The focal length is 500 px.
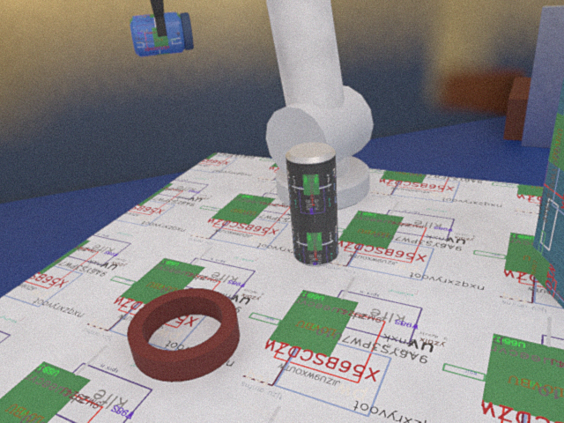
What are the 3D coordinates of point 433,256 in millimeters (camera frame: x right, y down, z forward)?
(172, 51, 573)

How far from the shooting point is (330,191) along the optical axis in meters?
0.530

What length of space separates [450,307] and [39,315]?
1.409ft

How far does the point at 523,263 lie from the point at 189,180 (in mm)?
509

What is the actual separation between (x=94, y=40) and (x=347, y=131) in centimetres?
217.3

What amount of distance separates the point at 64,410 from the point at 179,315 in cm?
13.7

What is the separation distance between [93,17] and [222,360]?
7.820 ft

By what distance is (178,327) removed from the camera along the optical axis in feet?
1.629

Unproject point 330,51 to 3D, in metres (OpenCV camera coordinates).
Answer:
(0.062, -0.202, 0.632)

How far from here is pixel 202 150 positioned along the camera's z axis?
2.821 metres

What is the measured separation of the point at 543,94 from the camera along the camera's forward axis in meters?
2.607

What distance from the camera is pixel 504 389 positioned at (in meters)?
0.401

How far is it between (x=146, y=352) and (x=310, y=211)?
0.716 ft

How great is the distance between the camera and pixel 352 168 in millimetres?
720

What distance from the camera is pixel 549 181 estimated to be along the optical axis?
0.478 metres

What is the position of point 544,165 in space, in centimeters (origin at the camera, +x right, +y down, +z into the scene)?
(131.0, -23.2, 253.7)

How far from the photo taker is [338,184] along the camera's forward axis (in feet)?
2.222

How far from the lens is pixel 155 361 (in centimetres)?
42.4
